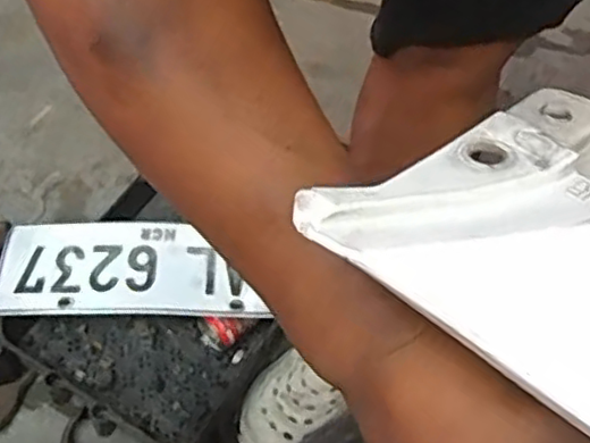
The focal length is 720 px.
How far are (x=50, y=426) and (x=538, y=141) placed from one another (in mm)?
773

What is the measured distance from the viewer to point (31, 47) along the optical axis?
1.252 meters

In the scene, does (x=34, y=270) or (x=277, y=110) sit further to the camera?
(x=34, y=270)

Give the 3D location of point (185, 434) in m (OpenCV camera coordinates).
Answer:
(-0.131, 0.254, 0.840)

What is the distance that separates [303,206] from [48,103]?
1.024 m

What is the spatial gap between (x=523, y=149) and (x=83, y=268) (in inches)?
27.55

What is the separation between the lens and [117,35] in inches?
10.80

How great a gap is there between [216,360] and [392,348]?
0.630 m

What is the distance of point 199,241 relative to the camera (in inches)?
35.90

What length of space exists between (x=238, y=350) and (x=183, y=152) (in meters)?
0.641

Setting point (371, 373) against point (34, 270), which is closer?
point (371, 373)

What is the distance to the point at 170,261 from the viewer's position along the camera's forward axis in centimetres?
88.8

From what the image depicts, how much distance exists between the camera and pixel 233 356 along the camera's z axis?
0.891 m

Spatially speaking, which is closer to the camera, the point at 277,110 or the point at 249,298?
the point at 277,110

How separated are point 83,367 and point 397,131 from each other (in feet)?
1.567

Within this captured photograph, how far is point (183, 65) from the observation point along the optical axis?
276 millimetres

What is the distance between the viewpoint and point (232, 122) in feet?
0.929

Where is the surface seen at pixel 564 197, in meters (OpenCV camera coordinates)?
(0.094, -0.008, 0.259)

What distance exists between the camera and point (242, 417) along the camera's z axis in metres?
0.853

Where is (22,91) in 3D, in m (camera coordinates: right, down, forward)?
(-0.450, -0.212, 1.182)

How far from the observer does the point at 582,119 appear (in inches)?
11.33
